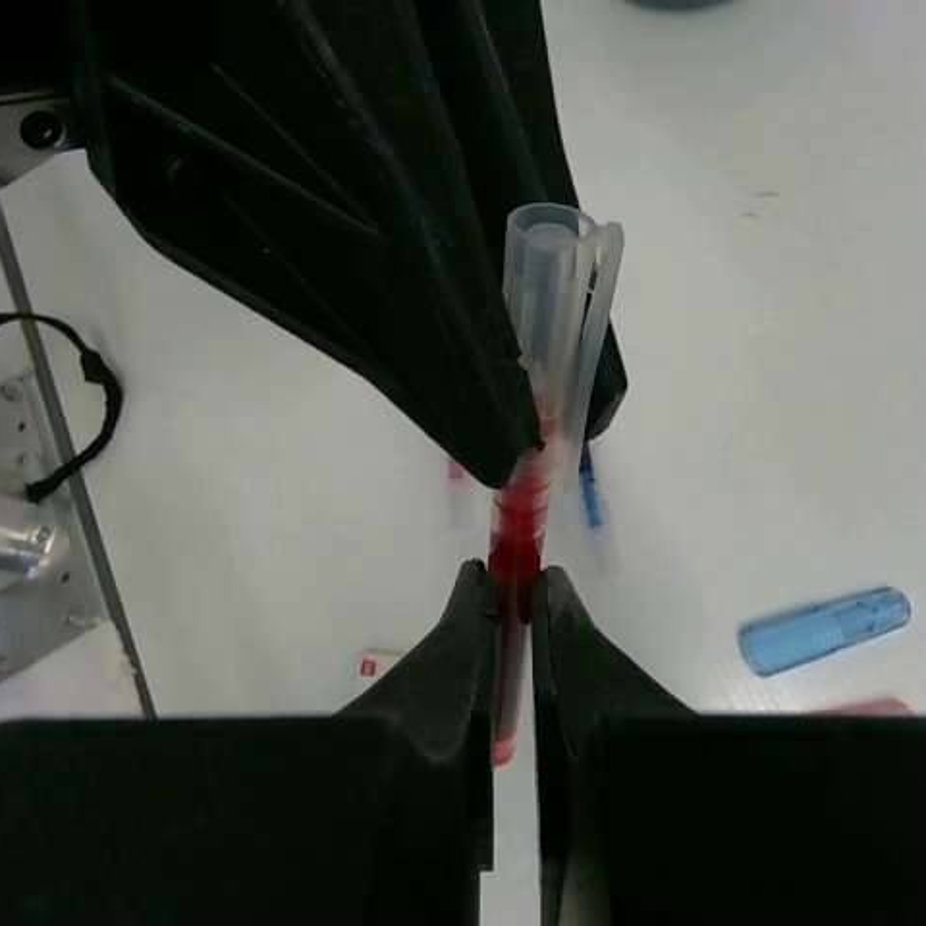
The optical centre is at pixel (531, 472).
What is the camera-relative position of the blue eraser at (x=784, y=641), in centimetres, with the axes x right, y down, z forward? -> 12.8, 8.6, 38.4
